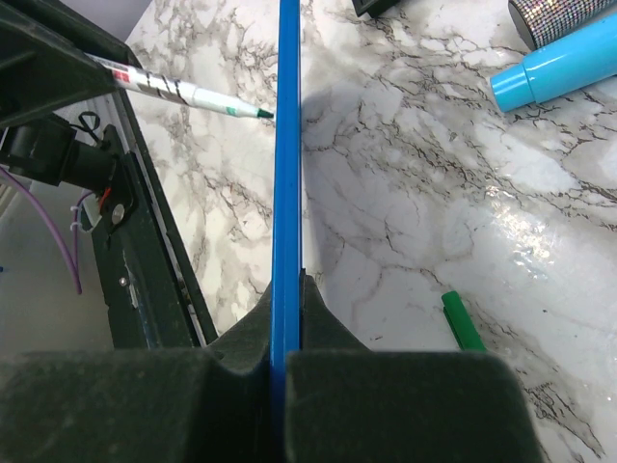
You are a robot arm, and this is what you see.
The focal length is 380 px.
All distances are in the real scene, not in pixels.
- dist point x=487, y=232 to point x=138, y=98: 56 cm.
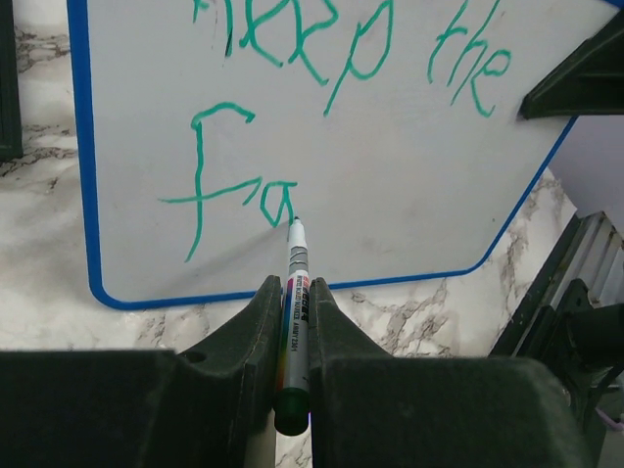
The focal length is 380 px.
- dist point x=223, y=299 to point x=393, y=350: 14 cm.
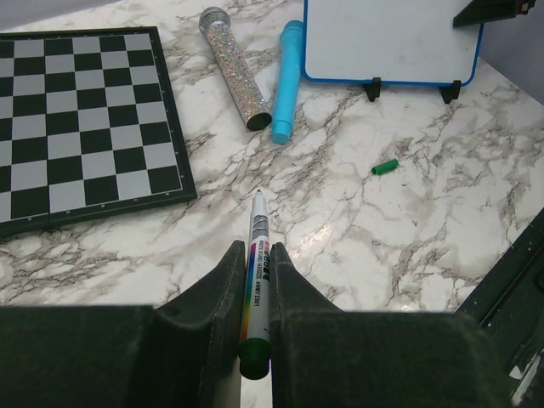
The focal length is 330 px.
- dist point x=268, y=366 to point x=463, y=110: 62 cm.
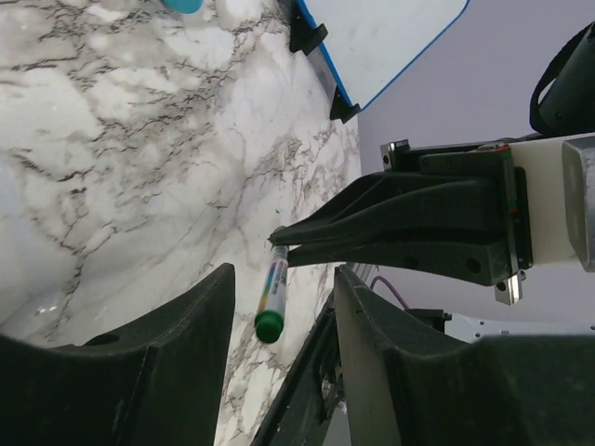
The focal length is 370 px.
- dist point x=480, y=304 to point x=394, y=118: 41 cm.
